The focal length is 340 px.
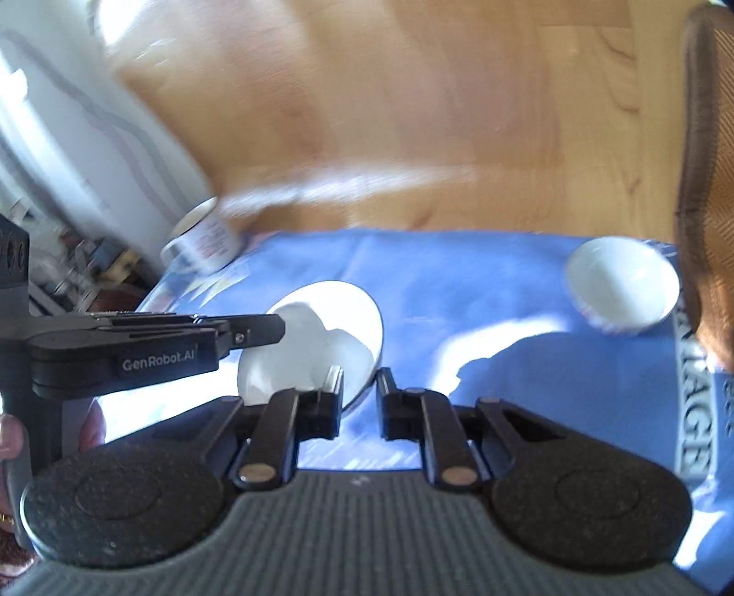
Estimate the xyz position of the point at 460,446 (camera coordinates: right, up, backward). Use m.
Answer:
(0.022, -0.032, -0.065)

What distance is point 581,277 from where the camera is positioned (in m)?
0.215

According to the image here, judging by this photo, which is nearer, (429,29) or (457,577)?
(457,577)

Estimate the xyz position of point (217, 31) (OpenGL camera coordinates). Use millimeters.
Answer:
(-172, 323, -301)

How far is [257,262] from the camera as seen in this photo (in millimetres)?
466

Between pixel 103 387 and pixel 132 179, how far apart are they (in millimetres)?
665

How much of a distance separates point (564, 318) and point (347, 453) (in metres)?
0.193

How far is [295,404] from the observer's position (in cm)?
8.9

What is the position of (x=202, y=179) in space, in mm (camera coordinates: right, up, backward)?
(-301, 221, -586)

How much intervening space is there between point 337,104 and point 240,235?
0.866 feet

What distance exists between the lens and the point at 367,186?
16.58 inches

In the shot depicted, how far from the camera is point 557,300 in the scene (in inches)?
9.51

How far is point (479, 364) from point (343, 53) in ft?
1.067

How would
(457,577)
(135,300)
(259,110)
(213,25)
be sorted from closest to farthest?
(457,577) < (213,25) < (259,110) < (135,300)

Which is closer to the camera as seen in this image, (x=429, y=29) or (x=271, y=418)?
(x=271, y=418)

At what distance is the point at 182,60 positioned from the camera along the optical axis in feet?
1.138

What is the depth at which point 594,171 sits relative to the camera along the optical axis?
0.267m

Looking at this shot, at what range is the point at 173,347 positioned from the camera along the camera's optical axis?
0.123 metres

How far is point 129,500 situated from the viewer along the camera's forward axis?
40 mm

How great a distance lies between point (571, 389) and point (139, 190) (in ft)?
2.551

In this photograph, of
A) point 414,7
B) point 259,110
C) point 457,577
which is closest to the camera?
point 457,577

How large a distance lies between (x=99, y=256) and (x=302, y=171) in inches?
19.66

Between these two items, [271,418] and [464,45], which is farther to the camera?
[464,45]
